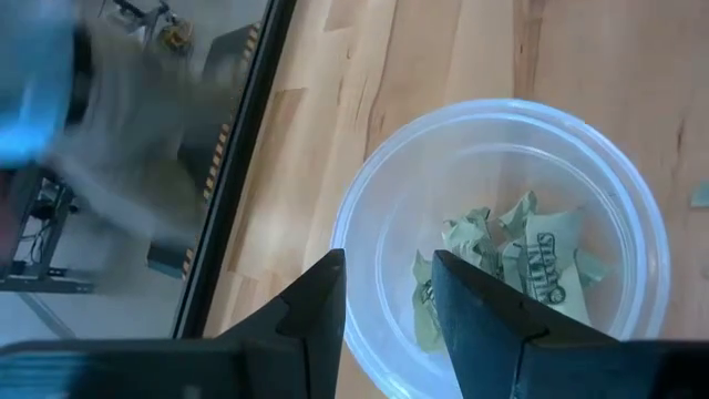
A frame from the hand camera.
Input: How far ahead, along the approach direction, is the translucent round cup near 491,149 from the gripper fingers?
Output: 4.4 cm
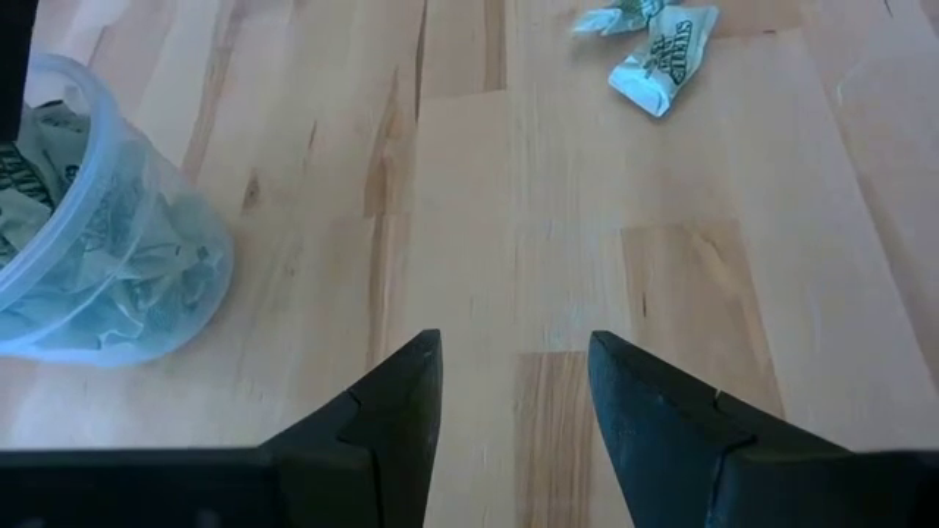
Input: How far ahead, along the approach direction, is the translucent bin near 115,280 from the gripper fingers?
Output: 4.9 cm
